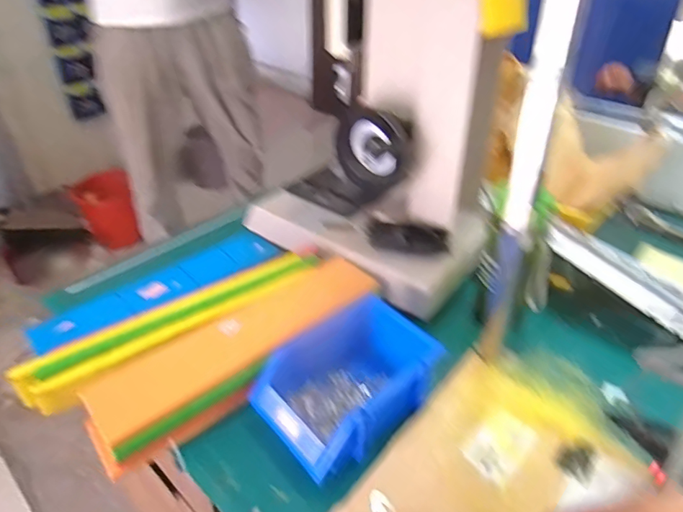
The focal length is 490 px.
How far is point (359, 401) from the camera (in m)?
0.507
